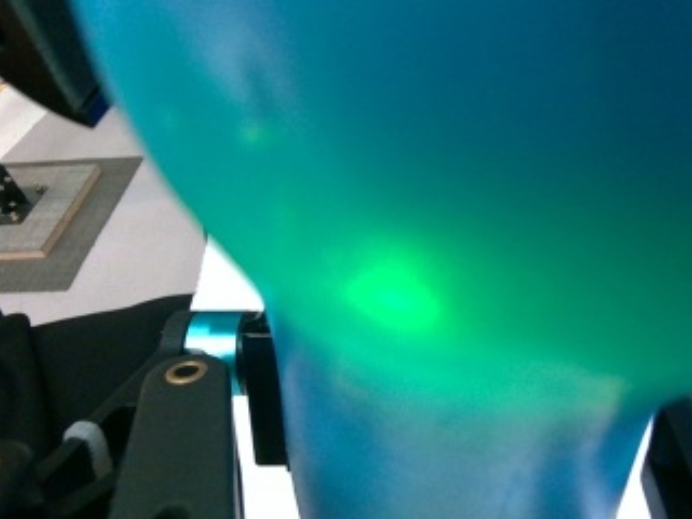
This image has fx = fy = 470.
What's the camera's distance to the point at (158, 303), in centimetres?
40.1 centimetres
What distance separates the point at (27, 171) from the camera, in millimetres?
1596 millimetres
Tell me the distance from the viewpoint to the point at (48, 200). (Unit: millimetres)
1458 millimetres
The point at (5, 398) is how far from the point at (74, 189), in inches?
54.4 inches
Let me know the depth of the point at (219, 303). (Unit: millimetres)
275 millimetres
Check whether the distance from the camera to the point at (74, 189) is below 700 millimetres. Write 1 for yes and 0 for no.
0
